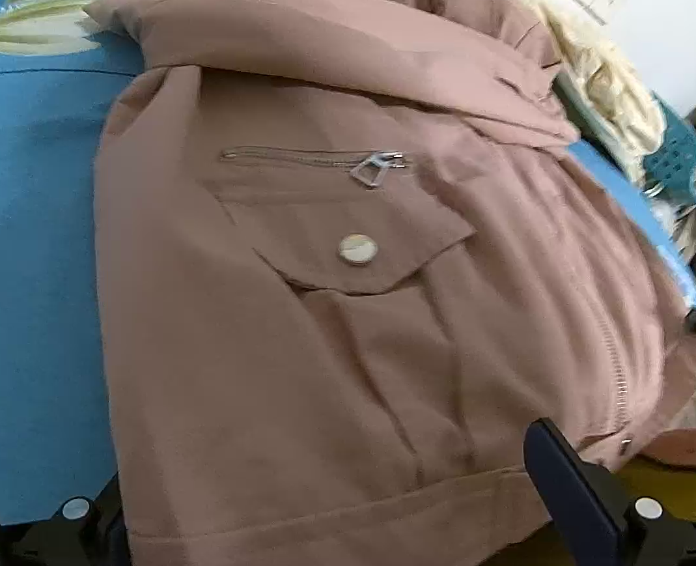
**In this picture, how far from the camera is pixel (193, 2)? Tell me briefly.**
Roughly 168 mm from the viewpoint.

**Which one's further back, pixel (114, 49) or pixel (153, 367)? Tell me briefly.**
Pixel (114, 49) is the farther one.

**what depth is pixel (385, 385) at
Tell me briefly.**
That's 127 mm.

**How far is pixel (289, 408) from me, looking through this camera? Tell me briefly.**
Approximately 111 mm.

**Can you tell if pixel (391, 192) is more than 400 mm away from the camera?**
No.

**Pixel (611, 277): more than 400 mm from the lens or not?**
No.

